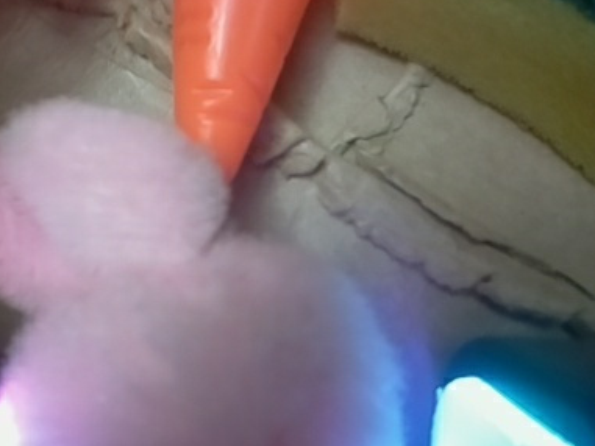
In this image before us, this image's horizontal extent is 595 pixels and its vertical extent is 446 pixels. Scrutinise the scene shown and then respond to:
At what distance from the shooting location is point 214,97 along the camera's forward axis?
51 mm

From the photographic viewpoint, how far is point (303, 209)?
67mm

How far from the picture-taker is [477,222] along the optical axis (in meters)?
0.070

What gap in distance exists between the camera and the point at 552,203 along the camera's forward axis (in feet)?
0.235

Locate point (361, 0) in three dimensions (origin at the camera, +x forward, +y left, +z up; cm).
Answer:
(6.2, -0.8, 2.7)

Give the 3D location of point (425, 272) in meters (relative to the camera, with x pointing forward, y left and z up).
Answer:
(0.068, -0.016, -0.006)

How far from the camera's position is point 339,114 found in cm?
7.0

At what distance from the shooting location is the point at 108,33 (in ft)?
0.204

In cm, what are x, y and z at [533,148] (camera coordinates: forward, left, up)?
(7.2, -3.1, 1.0)

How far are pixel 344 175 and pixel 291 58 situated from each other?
1.8 centimetres

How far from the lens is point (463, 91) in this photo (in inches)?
2.85

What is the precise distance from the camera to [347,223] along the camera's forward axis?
0.223 ft

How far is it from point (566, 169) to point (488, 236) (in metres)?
0.014

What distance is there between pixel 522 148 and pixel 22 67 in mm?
66

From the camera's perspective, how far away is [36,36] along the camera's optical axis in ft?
0.194
